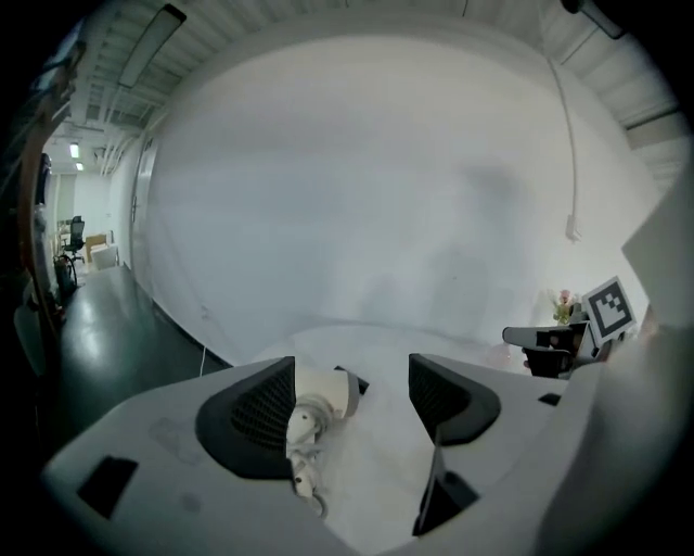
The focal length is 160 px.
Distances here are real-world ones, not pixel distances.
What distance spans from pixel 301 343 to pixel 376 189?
0.512m

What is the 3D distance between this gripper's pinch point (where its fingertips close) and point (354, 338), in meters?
0.347

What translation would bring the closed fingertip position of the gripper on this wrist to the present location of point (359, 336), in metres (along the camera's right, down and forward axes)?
(0.023, 0.118, 0.343)

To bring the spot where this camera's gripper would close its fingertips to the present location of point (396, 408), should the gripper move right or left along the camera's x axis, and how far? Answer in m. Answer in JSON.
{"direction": "right", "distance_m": 0.080}

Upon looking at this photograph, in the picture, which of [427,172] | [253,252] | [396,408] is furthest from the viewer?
[253,252]

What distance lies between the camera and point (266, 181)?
22.82 inches

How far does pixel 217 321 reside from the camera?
32.01 inches

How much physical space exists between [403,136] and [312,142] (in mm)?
331

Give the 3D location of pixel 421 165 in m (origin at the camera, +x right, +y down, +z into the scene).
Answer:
(0.238, -0.365, 0.452)

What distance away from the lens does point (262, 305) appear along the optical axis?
700 mm

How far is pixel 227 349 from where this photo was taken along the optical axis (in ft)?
2.759

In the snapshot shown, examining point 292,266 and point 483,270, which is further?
point 292,266

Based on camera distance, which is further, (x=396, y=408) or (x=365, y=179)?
(x=365, y=179)

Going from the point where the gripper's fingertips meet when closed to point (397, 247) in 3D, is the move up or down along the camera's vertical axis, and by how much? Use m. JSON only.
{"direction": "up", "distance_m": 0.152}

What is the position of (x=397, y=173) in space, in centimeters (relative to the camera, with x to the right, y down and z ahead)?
(16.0, -34.1, 47.5)

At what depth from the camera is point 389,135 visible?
1.473ft

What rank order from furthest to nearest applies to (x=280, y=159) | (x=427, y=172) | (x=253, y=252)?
(x=253, y=252) > (x=280, y=159) > (x=427, y=172)

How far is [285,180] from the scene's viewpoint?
0.561 metres

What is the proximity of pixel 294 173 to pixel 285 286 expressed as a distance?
1.477 ft

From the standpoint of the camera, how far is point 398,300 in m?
0.557

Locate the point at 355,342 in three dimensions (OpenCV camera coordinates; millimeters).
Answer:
(17, 177, 419)

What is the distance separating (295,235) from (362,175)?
12.79 inches

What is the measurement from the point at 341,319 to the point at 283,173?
0.622 m

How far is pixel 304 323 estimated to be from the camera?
66.2 centimetres

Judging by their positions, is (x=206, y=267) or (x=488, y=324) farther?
(x=206, y=267)

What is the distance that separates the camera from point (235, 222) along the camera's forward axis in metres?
0.650

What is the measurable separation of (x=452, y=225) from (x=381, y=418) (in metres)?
0.556
